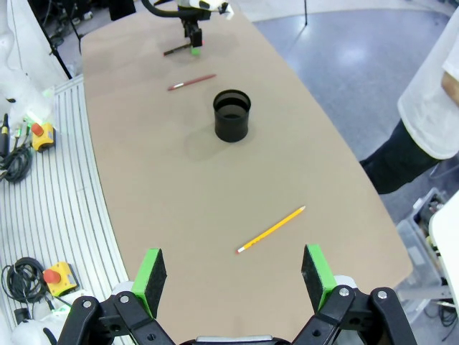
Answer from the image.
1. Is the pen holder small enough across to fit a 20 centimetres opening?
Yep.
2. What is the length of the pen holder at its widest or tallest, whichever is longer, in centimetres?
12.1 centimetres or so.
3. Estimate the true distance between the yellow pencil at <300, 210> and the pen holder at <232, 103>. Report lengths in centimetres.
Roughly 28.9 centimetres in a straight line.
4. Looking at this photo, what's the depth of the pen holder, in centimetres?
Around 60.0 centimetres.
